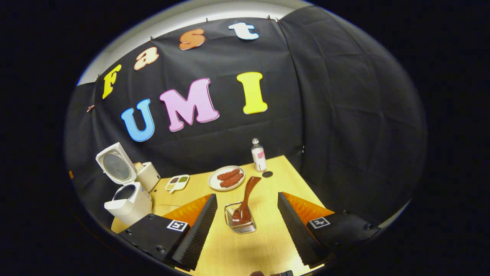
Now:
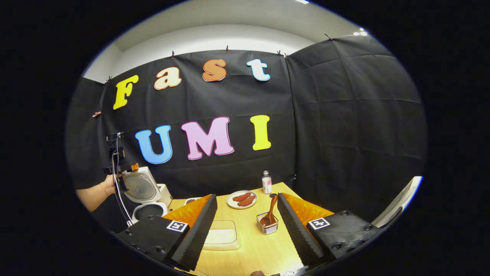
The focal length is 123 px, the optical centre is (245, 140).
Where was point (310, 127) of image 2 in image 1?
[316, 85]
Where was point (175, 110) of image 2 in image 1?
[154, 84]
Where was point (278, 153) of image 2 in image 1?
[278, 118]
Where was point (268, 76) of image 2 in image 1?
[256, 35]
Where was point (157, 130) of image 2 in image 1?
[138, 106]
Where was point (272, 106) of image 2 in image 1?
[265, 63]
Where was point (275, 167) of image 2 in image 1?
[276, 136]
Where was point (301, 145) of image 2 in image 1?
[308, 109]
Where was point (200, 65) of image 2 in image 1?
[176, 39]
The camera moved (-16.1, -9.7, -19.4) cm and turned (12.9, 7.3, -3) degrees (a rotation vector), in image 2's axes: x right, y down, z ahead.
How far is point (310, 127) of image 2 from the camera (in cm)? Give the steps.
In image 1: (316, 85)
Lens distortion: too large to triangulate
Depth by eye ≈ 94.4 cm
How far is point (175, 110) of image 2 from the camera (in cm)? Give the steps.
In image 1: (154, 84)
Lens distortion: too large to triangulate
Depth by eye ≈ 76.7 cm
